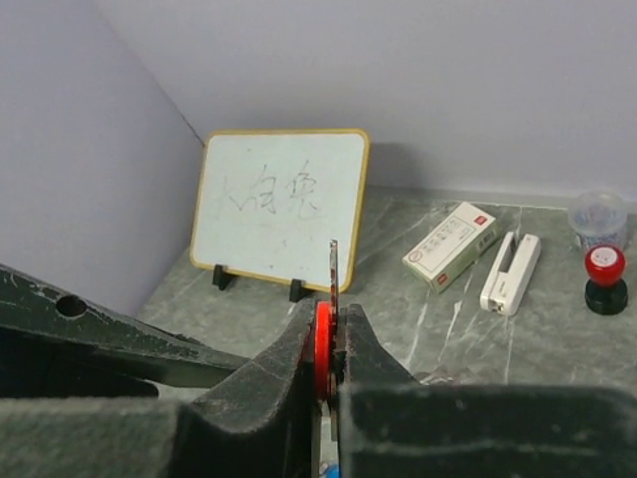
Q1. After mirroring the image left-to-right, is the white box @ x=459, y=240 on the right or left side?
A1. Left.

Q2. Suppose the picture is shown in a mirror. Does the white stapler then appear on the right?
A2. No.

